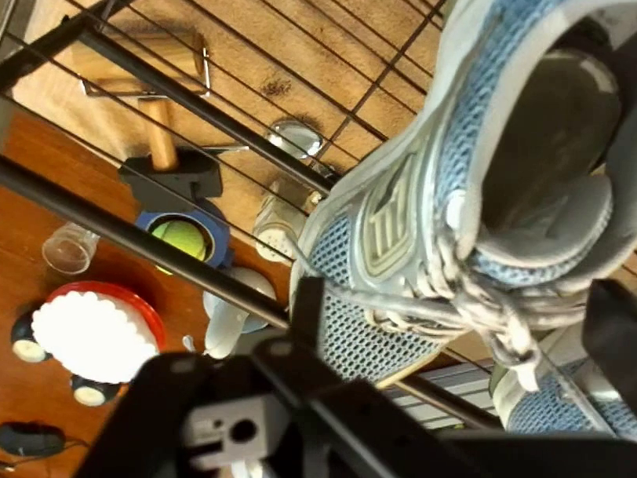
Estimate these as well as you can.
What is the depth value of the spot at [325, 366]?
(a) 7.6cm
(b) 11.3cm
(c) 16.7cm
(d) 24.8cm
(b)
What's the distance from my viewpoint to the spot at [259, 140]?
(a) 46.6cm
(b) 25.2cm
(a)
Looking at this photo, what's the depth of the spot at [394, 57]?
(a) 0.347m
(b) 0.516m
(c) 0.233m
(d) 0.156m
(b)
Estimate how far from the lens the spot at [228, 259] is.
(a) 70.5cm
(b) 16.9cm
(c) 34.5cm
(a)
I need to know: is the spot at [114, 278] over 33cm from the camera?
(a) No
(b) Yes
(b)
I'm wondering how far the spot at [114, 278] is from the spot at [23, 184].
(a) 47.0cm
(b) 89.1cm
(a)
